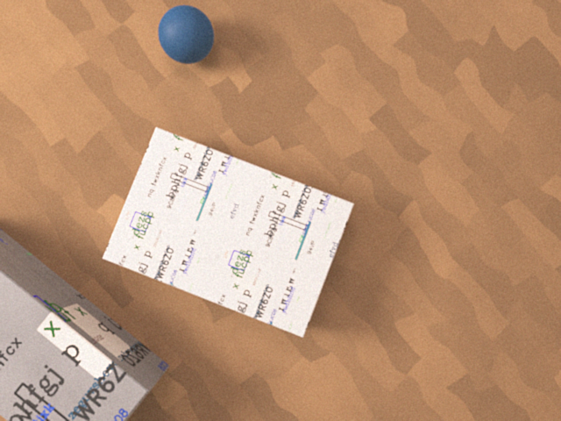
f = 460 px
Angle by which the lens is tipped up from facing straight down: 3°
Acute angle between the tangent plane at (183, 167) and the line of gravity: 90°
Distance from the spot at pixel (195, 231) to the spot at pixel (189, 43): 140 millimetres
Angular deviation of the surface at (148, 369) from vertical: 0°
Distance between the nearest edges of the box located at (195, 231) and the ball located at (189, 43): 58 millimetres
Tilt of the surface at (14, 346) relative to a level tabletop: 0°
